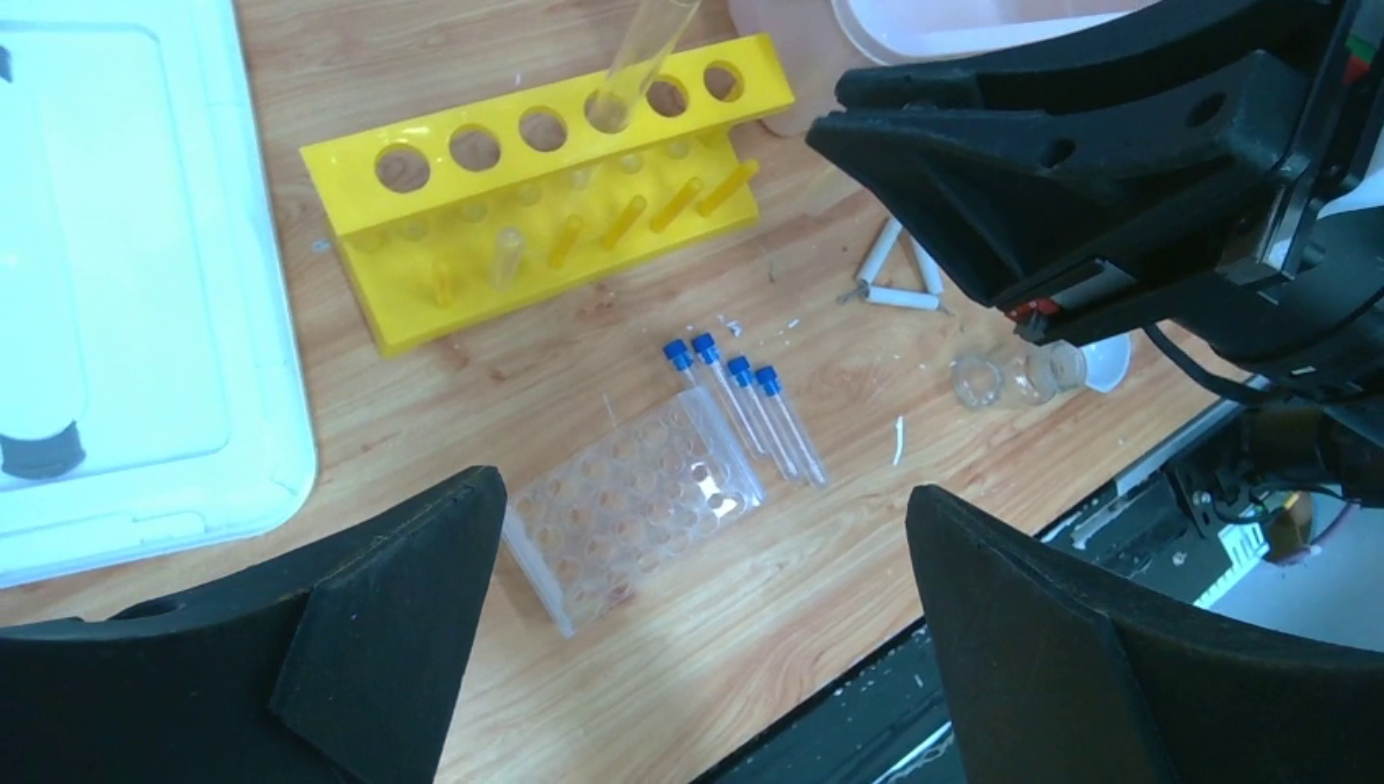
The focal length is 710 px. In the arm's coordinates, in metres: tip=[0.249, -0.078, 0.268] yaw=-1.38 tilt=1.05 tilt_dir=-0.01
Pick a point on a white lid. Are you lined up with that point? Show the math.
White lid: at (146, 325)
Where the gripper would land, going straight down: (557, 492)
Offset right in the image ~ -0.197 m
Offset up in the image ~ 0.075 m
Image right, in the arm's axes = (cos(yaw), sin(yaw)) = (cos(-1.38), sin(-1.38)) = (0.190, -0.982)
Image up, in the arm's axes = (-sin(yaw), cos(yaw)) = (0.982, 0.190)
Move = offset right * image right + offset up * image up = -0.197 * (0.190, -0.982) + 0.075 * (0.982, 0.190) = (0.036, 0.208) m
New position = tip + move = (0.249, -0.078) + (0.036, 0.208) = (0.285, 0.130) m
Length of the move = sqrt(0.036**2 + 0.208**2) = 0.211 m
Lined up (within 0.02 m)? 0.211 >= 0.02, so no
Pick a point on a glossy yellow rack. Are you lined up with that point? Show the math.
Glossy yellow rack: at (573, 213)
Where the gripper would land, going straight down: (557, 492)
Offset right in the image ~ 0.001 m
Offset up in the image ~ 0.156 m
Image right, in the arm's axes = (cos(yaw), sin(yaw)) = (cos(-1.38), sin(-1.38)) = (0.190, -0.982)
Image up, in the arm's axes = (-sin(yaw), cos(yaw)) = (0.982, 0.190)
Move = offset right * image right + offset up * image up = 0.001 * (0.190, -0.982) + 0.156 * (0.982, 0.190) = (0.153, 0.029) m
New position = tip + move = (0.249, -0.078) + (0.153, 0.029) = (0.402, -0.049) m
Length of the move = sqrt(0.153**2 + 0.029**2) = 0.156 m
Lined up (within 0.02 m)? 0.156 >= 0.02, so no
